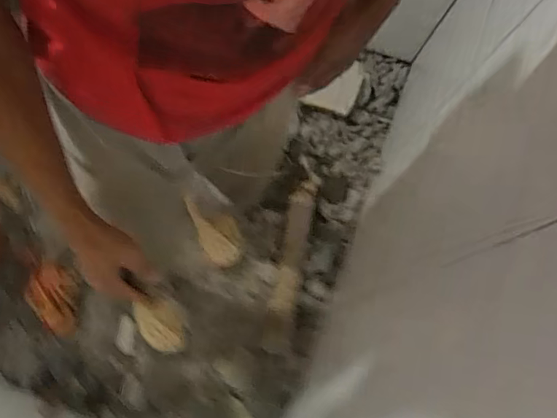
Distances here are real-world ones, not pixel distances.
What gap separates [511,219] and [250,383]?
906mm

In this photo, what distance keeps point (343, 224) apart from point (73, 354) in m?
0.852

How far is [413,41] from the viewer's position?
1.632 metres

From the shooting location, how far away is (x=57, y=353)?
3.896 feet

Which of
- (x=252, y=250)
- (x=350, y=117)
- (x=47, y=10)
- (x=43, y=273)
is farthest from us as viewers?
(x=350, y=117)

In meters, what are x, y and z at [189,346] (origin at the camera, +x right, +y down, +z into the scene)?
(-0.256, 0.391, 1.309)

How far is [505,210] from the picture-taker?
25.29 inches

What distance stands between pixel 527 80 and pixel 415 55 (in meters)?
0.970

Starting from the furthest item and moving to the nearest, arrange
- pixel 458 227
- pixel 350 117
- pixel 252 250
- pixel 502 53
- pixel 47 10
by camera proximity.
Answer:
1. pixel 350 117
2. pixel 252 250
3. pixel 502 53
4. pixel 458 227
5. pixel 47 10

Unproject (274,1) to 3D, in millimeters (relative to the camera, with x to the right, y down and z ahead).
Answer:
(-6, -132, 336)

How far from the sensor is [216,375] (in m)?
1.299

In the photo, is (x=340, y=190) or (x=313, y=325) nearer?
(x=313, y=325)

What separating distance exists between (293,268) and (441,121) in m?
0.540

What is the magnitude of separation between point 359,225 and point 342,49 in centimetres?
86.6

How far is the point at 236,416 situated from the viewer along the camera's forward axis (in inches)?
49.78

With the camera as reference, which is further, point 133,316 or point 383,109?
point 383,109

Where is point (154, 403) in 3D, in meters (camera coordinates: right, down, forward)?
(-0.330, 0.518, 1.204)

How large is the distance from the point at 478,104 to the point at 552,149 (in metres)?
0.322

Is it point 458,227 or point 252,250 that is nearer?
point 458,227

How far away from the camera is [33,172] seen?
1.428 feet

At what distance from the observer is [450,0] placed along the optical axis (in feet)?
4.760

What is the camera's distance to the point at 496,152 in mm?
736

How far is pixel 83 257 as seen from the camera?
1.322 meters
